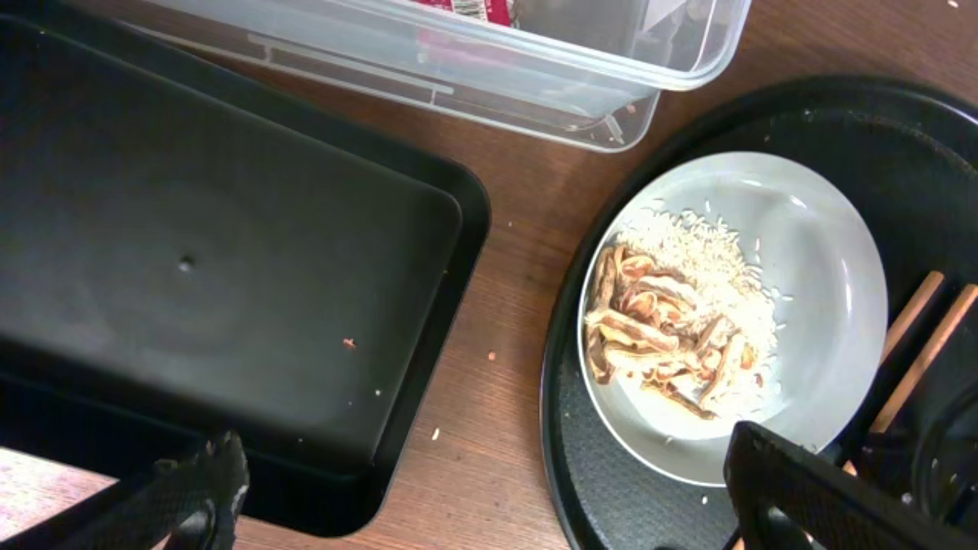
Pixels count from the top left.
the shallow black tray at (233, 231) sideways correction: 13.3 centimetres left
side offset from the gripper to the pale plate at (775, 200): 16.6 centimetres right
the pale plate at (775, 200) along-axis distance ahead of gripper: 20.7 centimetres
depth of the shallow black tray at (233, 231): 25.6 centimetres
